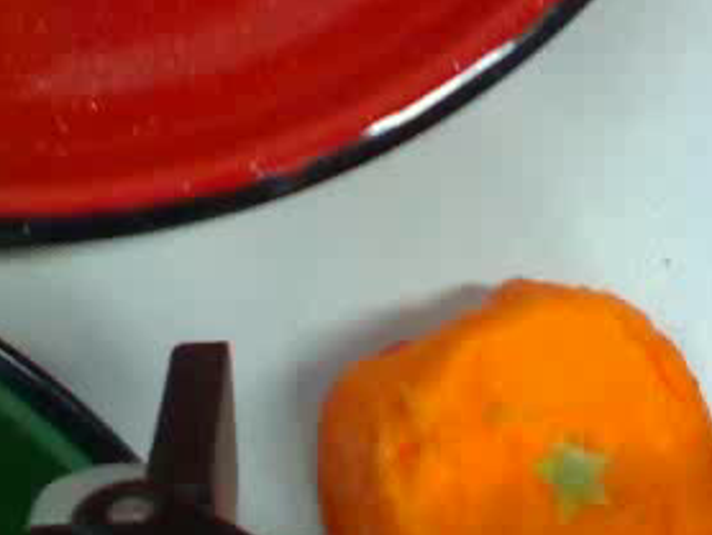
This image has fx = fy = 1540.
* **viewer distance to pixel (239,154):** 22.4 cm
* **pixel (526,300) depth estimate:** 21.5 cm
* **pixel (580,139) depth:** 26.4 cm
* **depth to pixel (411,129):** 22.8 cm
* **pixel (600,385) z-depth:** 20.9 cm
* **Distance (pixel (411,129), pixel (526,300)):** 3.2 cm
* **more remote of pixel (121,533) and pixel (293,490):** pixel (293,490)
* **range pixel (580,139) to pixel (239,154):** 6.8 cm
